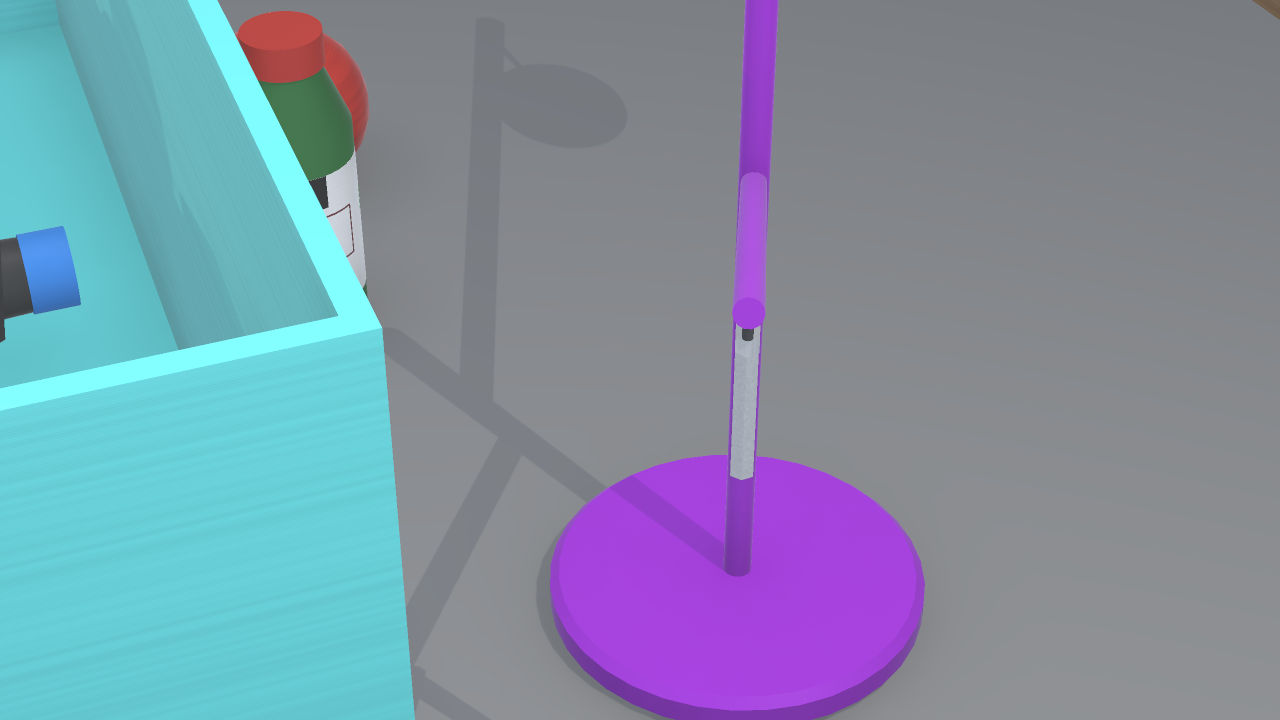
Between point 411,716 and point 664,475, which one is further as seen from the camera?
point 664,475

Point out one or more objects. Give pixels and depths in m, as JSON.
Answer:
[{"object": "hex key", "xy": [744, 404], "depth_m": 0.512}]

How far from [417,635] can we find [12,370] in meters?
0.214

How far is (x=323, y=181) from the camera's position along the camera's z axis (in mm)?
772

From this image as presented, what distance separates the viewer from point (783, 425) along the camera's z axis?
0.773 m

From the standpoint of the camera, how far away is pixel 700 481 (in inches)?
28.58

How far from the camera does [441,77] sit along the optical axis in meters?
0.981

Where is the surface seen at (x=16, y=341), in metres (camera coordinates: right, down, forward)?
(-0.239, -0.007, 0.808)

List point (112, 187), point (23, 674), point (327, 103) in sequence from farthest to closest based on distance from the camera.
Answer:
point (112, 187) → point (327, 103) → point (23, 674)

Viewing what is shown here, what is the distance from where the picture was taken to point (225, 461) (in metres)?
0.450

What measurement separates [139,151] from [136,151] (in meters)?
0.012

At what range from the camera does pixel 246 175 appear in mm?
532

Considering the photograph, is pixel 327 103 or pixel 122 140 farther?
pixel 122 140

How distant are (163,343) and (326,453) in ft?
1.206

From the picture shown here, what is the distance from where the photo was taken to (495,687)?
0.666m

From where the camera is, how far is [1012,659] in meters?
0.677

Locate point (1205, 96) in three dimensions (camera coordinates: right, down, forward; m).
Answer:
(0.260, -0.121, 0.970)

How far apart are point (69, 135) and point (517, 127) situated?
19.7 cm
